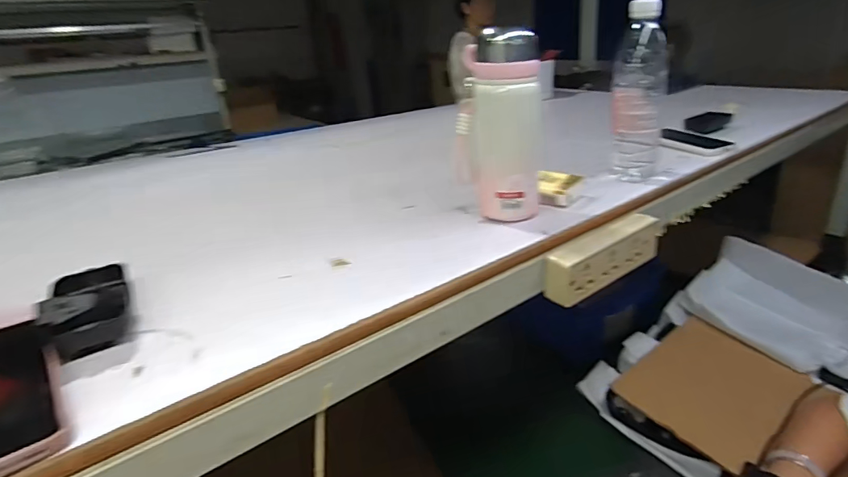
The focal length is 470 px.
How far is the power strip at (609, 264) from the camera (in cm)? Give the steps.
Edge pixels: (541, 292), (661, 221)
True size ≈ 15.4 cm
Size in pixels = √((661 - 541)² + (292 - 221)²) = 139 px
Distance from the camera = focal length × true size / size in pixels = 470 × 15.4 / 139 = 52.1 cm
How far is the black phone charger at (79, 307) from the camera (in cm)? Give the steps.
Edge pixels: (38, 326), (131, 299)
True size ≈ 7.6 cm
Size in pixels = √((131 - 38)² + (326 - 299)²) = 97 px
Distance from the camera = focal length × true size / size in pixels = 470 × 7.6 / 97 = 36.8 cm
